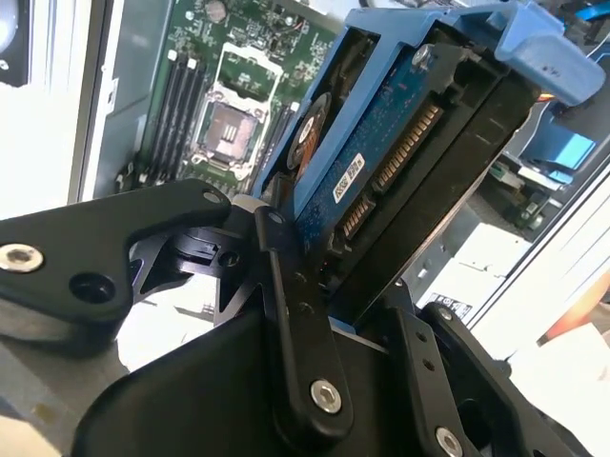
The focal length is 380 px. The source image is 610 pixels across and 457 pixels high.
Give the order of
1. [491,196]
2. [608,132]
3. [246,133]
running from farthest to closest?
[246,133] > [491,196] > [608,132]

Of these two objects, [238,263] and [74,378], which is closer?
[74,378]

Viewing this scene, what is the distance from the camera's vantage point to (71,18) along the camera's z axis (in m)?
0.250

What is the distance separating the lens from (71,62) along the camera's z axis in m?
0.267

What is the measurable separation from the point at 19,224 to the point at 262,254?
52mm

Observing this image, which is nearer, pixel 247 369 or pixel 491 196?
pixel 247 369

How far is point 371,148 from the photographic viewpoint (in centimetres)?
10.5

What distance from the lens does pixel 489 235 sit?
1.151ft

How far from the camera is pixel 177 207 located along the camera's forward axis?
3.77 inches

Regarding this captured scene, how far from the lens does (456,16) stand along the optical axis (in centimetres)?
9.2

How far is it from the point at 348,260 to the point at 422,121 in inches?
1.63

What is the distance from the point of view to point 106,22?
10.29 inches

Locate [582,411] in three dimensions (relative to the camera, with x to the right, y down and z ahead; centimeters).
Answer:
(58.1, 38.6, 77.7)

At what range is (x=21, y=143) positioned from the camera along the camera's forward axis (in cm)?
47.6

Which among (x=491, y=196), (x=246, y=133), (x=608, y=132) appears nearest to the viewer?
(x=608, y=132)

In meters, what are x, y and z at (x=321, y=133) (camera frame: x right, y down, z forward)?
(0.007, -0.037, 0.149)

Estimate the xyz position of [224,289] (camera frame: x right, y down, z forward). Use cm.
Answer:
(-2.3, 1.8, 10.9)

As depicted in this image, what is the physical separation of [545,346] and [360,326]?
3.070 ft

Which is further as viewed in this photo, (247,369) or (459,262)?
(459,262)

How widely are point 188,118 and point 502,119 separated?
1.348 feet

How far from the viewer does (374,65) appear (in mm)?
118

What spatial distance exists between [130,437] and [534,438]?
82 mm

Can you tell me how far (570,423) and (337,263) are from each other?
964 millimetres
